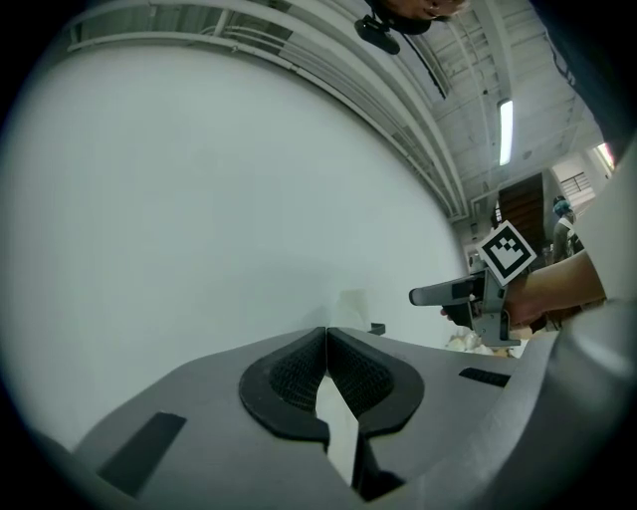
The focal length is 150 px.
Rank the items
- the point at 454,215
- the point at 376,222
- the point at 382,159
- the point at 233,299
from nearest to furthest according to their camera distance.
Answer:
the point at 233,299 < the point at 376,222 < the point at 382,159 < the point at 454,215

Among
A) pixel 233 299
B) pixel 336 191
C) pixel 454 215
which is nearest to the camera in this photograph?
pixel 233 299

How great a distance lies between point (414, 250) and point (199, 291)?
0.968 meters

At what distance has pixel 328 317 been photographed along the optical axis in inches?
13.66

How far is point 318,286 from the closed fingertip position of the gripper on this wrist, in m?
0.246

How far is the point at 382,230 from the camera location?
63.0 cm

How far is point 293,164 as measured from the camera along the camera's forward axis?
0.418 m

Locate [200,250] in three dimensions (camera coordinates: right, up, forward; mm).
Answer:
(-212, 5, 226)

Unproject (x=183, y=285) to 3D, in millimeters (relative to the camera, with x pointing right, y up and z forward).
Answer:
(-226, -53, 196)

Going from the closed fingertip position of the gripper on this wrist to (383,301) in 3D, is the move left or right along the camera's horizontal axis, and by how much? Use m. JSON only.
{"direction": "right", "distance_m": 0.220}

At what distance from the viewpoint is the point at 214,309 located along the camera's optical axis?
0.216 meters

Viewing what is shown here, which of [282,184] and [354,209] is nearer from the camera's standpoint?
[282,184]

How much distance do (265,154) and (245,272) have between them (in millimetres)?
330

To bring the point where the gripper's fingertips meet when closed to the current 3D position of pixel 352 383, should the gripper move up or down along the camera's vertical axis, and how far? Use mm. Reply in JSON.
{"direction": "down", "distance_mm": 27}

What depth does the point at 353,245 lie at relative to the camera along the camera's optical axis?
478 millimetres

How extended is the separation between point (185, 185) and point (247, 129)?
270 millimetres

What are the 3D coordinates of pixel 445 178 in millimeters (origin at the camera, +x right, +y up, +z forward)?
(2066, 1235, 1896)

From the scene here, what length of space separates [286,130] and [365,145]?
679mm

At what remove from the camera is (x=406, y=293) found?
62.0 cm

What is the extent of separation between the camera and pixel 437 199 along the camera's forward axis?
2.346m

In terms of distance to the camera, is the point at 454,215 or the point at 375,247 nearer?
the point at 375,247

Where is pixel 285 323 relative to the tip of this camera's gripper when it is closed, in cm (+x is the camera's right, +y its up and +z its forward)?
(-7.8, -8.7, 17.3)

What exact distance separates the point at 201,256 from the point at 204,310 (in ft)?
0.306

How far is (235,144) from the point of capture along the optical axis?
12.44 inches

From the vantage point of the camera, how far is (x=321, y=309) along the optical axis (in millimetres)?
343

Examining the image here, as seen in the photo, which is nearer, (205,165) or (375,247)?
(205,165)

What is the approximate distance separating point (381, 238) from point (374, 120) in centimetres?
131.4
